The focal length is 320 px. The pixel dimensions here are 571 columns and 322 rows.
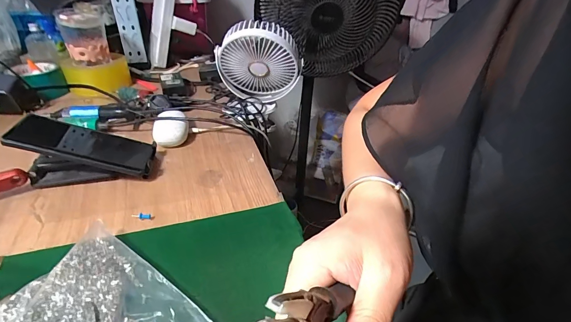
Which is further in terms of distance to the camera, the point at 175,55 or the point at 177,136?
the point at 175,55

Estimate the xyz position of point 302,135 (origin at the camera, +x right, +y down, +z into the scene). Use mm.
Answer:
(65, -95, 1219)

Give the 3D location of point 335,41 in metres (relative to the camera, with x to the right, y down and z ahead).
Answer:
(0.148, -0.351, 0.946)

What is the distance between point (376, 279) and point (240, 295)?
0.184 m

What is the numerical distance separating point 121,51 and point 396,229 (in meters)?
0.826

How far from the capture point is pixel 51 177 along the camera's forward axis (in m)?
0.433

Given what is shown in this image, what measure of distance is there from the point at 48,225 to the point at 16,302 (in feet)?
0.415

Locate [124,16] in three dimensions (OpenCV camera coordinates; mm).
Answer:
(-374, -336, 747)

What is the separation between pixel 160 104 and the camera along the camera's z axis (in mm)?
576

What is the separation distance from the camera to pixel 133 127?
55.2 cm

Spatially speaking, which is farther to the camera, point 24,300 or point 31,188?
point 31,188

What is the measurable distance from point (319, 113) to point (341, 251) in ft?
4.099

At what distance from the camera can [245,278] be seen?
32.3 centimetres

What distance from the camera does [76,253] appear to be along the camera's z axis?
0.317 meters

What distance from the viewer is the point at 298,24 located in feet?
3.010

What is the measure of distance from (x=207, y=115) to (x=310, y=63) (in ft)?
1.722

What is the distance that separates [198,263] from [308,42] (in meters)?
0.791

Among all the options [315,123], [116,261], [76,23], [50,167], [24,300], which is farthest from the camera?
[315,123]

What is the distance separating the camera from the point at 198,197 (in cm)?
41.6

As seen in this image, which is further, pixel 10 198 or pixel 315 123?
pixel 315 123

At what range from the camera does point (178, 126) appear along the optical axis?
506 millimetres

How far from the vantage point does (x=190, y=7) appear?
84.5 cm

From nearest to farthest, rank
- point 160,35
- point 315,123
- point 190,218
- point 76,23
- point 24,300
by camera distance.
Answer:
point 24,300 → point 190,218 → point 76,23 → point 160,35 → point 315,123
